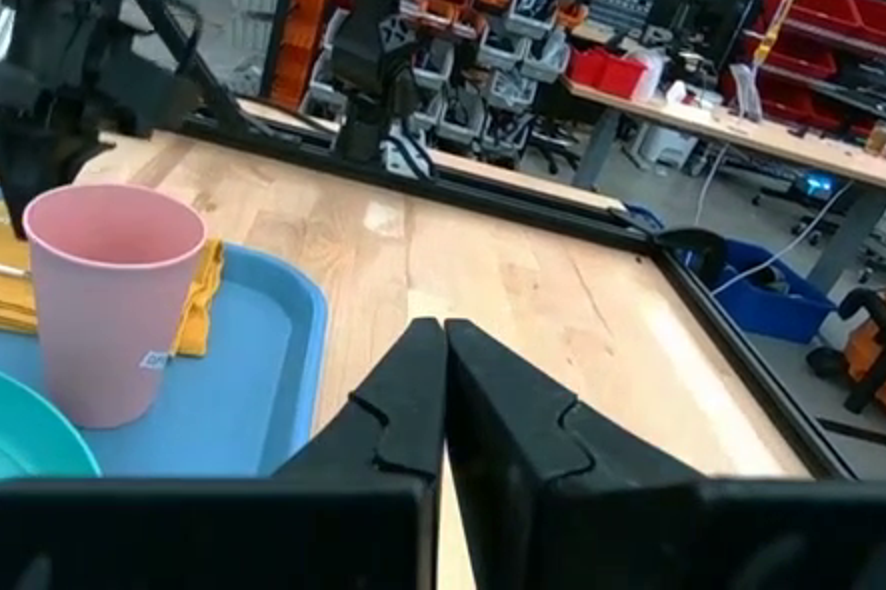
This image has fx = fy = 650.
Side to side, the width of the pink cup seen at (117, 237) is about 7 cm.
